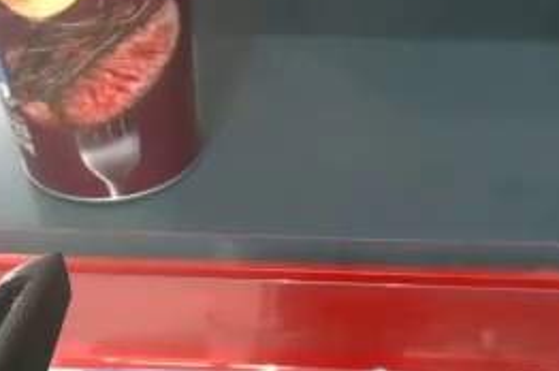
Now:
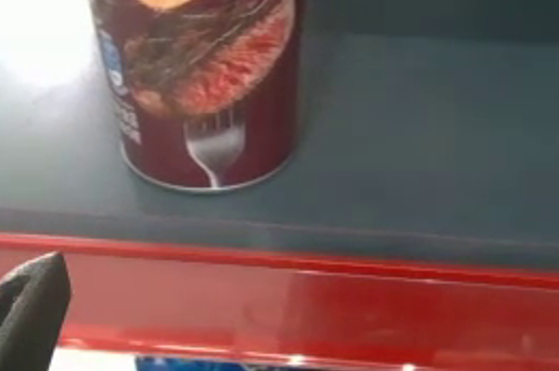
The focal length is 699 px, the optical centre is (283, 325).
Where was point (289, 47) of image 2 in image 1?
[177, 53]
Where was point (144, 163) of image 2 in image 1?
[41, 175]
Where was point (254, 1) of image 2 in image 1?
[132, 7]
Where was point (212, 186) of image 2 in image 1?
[111, 196]
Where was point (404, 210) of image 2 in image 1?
[306, 212]
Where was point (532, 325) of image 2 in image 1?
[436, 323]
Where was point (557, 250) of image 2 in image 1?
[457, 247]
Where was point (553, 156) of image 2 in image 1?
[457, 152]
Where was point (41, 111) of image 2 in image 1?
out of view
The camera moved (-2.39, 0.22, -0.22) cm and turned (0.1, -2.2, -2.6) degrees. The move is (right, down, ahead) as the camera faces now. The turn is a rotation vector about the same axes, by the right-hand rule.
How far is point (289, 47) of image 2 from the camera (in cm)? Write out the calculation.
Match in image 1: (177, 53)
Lens distortion: small
Corrected for the turn = (177, 53) rotated by (-0.1, 2.2, 2.6) degrees = (217, 52)
Parallax in x = 217 - 289 = -72 px
Pixels from centre = 217 - 283 = -66 px
Depth = (focal length * move right - pixels from centre * move ahead) / parallax = (699 * (-2.39) - (-66) * (-0.22)) / (-72) = (-1670.61 - 14.52) / (-72) = -1685.13 / (-72) = 23.4 cm
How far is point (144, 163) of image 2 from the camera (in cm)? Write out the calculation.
Match in image 1: (41, 175)
Lens distortion: small
Corrected for the turn = (41, 175) rotated by (-0.1, 2.2, 2.6) degrees = (78, 168)
Parallax in x = 78 - 144 = -66 px
Pixels from centre = 78 - 283 = -205 px
Depth = (focal length * move right - pixels from centre * move ahead) / parallax = (699 * (-2.39) - (-205) * (-0.22)) / (-66) = (-1670.61 - 45.1) / (-66) = -1715.71 / (-66) = 26.0 cm
